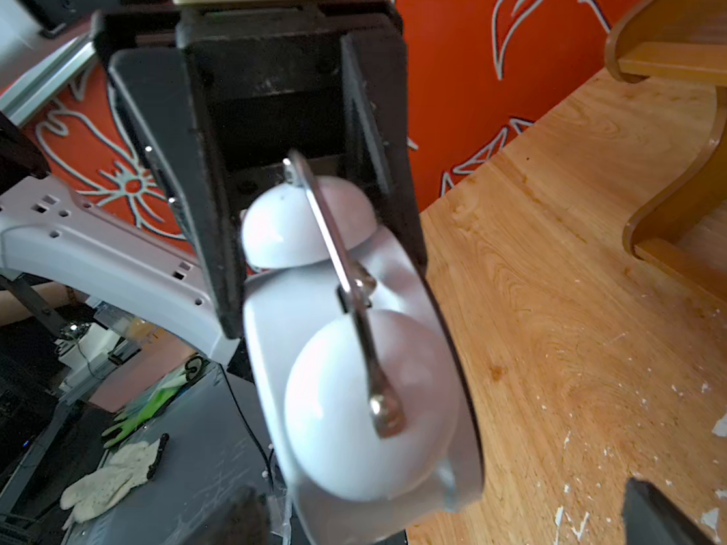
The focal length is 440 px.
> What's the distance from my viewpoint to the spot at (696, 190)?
I'd estimate 31 cm.
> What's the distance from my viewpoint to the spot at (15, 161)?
I'd estimate 37 cm.
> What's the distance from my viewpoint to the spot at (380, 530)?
I'd estimate 11 cm.
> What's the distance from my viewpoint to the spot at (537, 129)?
I'd estimate 61 cm.
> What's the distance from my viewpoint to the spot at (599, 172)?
I'd estimate 46 cm.
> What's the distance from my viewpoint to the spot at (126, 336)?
I'd estimate 113 cm.
